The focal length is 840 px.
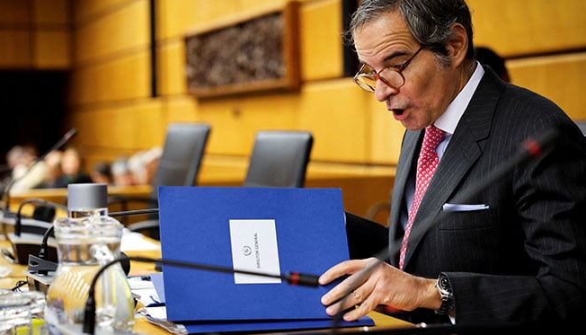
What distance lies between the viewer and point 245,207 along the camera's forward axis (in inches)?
60.2

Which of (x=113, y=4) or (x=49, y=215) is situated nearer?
(x=49, y=215)

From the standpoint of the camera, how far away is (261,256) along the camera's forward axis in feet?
4.84

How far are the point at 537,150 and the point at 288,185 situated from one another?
6.89ft

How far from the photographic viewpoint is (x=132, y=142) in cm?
940

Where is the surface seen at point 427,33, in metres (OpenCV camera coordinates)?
(0.28, -0.28, 1.74)

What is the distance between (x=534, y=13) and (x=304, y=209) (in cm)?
267

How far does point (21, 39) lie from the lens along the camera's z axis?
11.5 metres

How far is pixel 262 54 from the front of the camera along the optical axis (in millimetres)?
6170

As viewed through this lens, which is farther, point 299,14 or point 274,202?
point 299,14

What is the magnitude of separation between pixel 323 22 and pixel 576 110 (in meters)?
2.21

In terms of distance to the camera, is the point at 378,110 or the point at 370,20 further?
the point at 378,110

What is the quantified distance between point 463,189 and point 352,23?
439 millimetres

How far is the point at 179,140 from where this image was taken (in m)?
4.24

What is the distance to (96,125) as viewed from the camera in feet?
36.0

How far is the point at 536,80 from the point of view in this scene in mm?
3911

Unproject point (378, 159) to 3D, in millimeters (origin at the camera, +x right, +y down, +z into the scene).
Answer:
(522, -49, 5088)

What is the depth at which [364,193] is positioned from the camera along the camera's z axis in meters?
4.94

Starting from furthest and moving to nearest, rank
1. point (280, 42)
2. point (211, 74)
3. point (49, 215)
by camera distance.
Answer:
point (211, 74) → point (280, 42) → point (49, 215)

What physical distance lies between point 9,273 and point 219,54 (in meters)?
4.91

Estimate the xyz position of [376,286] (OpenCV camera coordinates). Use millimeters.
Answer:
(145, 208, 1459)

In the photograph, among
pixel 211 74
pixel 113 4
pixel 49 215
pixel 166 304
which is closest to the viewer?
pixel 166 304

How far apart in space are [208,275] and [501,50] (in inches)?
117
